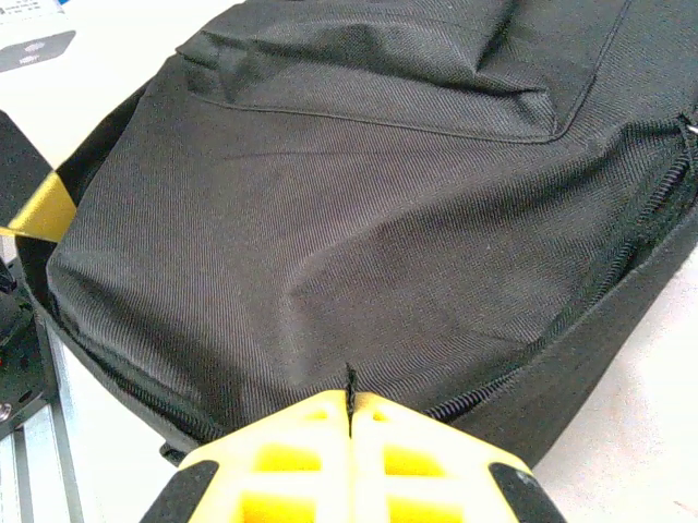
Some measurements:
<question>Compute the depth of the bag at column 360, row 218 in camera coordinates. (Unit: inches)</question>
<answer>The depth is 8.2 in.</answer>
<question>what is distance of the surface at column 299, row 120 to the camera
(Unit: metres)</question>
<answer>It's about 0.262 m away.</answer>
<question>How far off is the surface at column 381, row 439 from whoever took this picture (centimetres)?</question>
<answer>Depth: 7.1 cm.</answer>
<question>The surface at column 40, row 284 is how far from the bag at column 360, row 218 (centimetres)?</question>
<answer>Estimated: 17.4 cm.</answer>
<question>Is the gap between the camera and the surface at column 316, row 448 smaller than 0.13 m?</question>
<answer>Yes.</answer>
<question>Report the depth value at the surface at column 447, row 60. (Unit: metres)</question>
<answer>I'd estimate 0.238 m.</answer>
